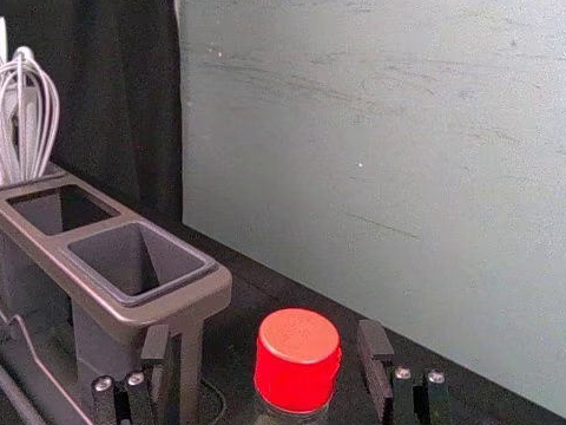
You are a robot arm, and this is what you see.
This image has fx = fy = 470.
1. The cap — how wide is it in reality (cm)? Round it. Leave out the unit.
3
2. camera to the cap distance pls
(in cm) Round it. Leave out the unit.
15
